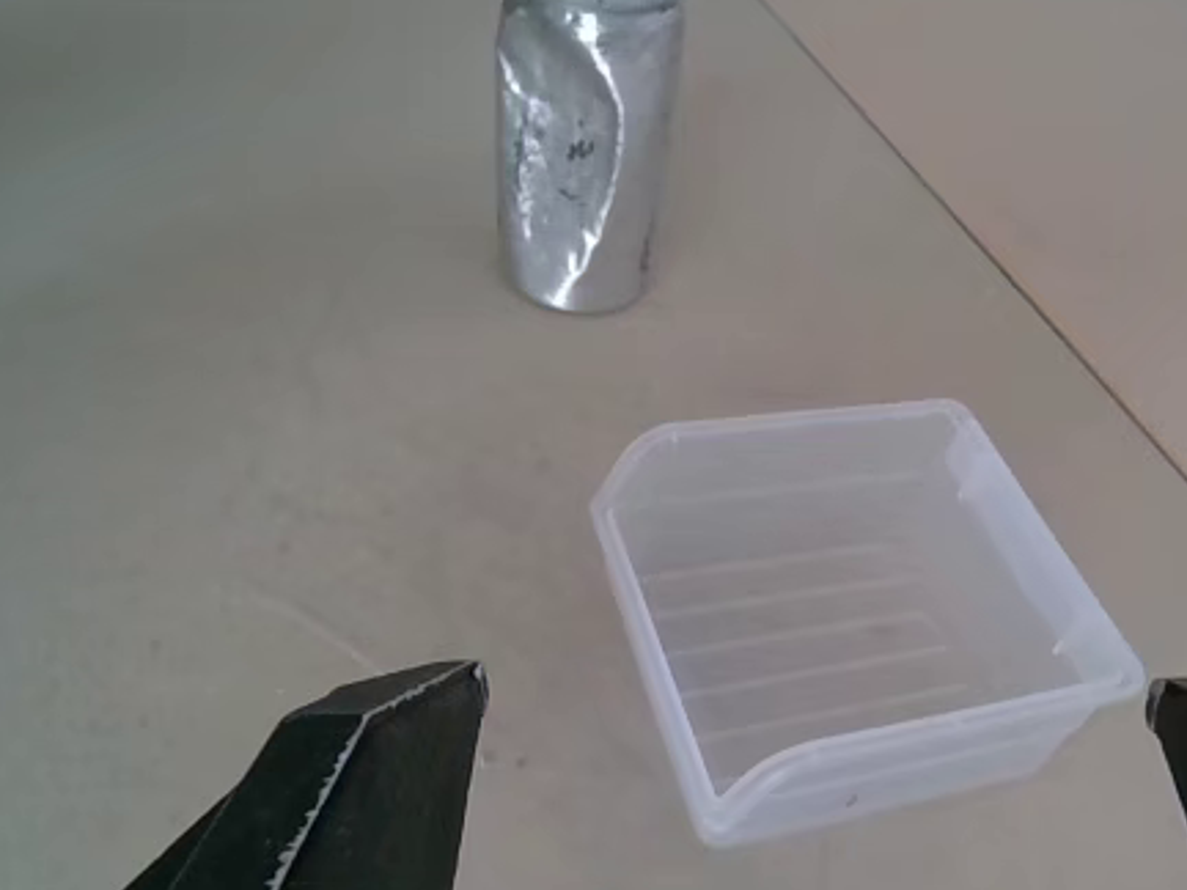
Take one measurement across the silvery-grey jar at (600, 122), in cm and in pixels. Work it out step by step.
True size ~ 5.2 cm
Edge pixels: (499, 116), (669, 127)
Apparent size = sqrt((669 - 499)**2 + (127 - 116)**2) = 170 px
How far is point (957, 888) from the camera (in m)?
0.259
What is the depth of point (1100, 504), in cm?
36.4
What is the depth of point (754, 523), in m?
0.313
